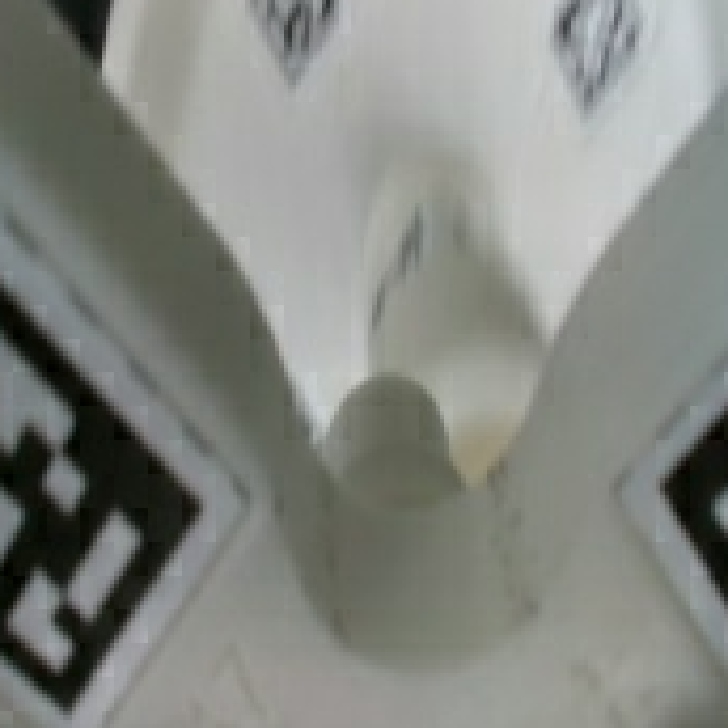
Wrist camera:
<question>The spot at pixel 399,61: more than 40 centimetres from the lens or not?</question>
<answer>No.</answer>
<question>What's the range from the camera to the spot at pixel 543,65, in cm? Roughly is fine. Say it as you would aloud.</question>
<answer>Twenty centimetres.</answer>
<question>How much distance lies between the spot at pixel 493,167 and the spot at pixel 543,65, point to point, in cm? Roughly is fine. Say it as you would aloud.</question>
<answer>Two centimetres.</answer>
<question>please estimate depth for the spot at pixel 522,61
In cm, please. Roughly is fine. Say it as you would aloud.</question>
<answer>Twenty centimetres.</answer>
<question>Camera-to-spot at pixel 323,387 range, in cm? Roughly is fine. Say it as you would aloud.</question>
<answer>Twenty-one centimetres.</answer>
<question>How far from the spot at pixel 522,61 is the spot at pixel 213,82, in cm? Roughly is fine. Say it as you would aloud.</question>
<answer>Nine centimetres.</answer>
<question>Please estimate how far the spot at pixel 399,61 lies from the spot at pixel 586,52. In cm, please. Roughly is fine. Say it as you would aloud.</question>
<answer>Five centimetres.</answer>
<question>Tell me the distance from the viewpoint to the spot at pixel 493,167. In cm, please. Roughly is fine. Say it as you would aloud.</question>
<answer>Twenty-one centimetres.</answer>
